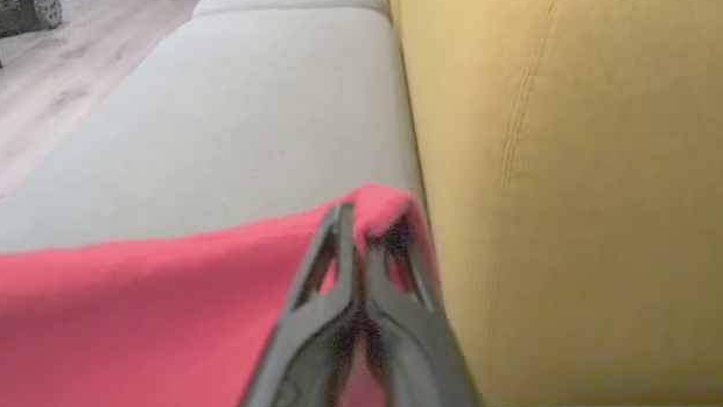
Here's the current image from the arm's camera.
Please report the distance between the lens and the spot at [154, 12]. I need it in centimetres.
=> 287.4
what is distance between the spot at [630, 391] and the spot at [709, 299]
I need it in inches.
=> 4.4
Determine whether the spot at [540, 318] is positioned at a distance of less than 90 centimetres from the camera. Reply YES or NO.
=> YES
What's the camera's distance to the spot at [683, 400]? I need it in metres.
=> 0.511
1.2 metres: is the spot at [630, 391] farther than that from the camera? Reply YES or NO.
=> NO
